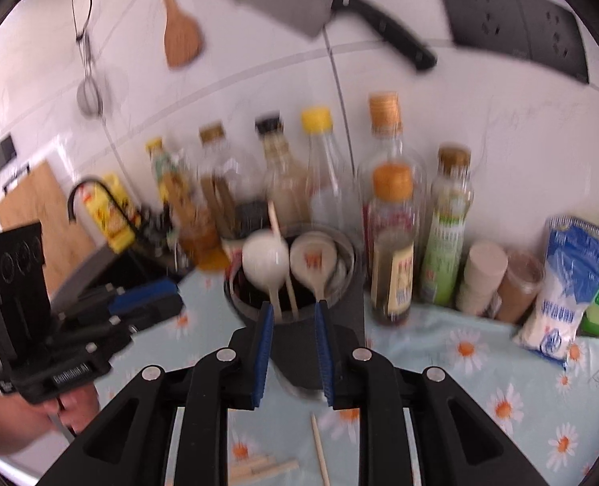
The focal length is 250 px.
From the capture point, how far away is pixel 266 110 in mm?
304

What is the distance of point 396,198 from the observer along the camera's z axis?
0.610 feet

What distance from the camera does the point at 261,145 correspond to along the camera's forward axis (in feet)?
1.138

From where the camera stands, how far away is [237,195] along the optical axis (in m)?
0.338

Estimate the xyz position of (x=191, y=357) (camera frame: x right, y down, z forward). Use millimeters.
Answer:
(-161, 171, 312)

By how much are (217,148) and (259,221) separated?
0.119m

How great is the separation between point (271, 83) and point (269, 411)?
0.406m

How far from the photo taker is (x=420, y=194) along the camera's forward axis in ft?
0.760

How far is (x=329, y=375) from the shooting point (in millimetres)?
73

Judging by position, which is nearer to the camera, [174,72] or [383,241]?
[383,241]

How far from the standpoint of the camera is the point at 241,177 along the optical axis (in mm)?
324

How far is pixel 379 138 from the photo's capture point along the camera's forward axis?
21.5cm

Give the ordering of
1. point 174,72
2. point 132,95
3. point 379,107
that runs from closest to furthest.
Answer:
1. point 379,107
2. point 174,72
3. point 132,95

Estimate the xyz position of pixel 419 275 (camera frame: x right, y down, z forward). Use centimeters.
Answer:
(16.1, 4.3, 30.0)

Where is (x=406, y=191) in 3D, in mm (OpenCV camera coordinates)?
(86, -42, 182)

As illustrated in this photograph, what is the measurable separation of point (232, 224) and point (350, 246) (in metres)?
0.198

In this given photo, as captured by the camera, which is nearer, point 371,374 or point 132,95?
point 371,374

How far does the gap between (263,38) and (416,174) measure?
0.249 meters

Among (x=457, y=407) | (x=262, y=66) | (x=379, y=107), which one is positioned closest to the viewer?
(x=457, y=407)

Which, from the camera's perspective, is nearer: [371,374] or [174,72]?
[371,374]

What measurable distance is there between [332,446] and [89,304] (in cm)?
26.5

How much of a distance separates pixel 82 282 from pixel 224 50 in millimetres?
795

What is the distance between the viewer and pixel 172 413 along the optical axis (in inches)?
2.23
